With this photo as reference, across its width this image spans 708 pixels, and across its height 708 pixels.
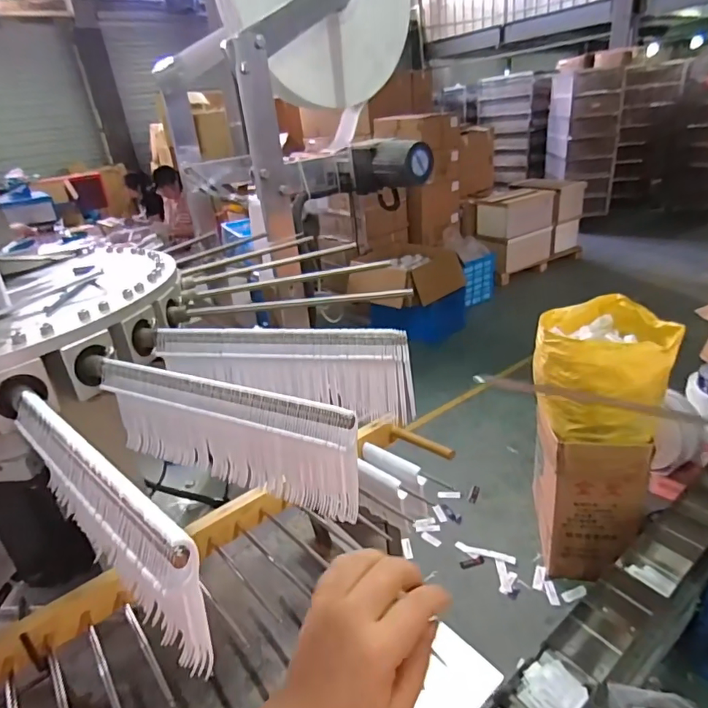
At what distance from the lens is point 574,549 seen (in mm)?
1545

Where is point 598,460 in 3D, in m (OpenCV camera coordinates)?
(0.697, 0.305, 1.391)

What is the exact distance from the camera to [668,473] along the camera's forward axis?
6.388ft

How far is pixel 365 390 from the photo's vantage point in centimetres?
38.0

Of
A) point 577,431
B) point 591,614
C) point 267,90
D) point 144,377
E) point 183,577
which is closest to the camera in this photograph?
point 183,577

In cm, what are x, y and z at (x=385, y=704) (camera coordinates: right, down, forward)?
(1.8, 19.9, 27.7)

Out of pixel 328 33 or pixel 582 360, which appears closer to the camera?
pixel 328 33

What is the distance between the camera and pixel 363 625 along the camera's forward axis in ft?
0.940

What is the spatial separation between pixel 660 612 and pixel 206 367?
4.283 ft

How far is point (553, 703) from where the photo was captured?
995 millimetres

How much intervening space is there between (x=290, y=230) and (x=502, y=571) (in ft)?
4.665

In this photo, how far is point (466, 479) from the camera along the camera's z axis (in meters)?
2.072

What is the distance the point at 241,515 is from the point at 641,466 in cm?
132.1

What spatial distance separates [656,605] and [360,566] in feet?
4.048

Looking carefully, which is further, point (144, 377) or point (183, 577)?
point (144, 377)

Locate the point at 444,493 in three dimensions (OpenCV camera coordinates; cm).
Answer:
(38.1, 58.6, 204.4)

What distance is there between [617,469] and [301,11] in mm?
1371

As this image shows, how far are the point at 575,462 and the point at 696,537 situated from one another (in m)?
0.387

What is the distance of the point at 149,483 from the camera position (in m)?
0.610

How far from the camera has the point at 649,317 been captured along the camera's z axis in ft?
4.864

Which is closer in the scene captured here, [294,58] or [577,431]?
[294,58]

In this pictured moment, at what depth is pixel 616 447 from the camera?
136.4 centimetres

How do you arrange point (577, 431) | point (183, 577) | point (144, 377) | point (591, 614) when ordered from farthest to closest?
point (577, 431), point (591, 614), point (144, 377), point (183, 577)
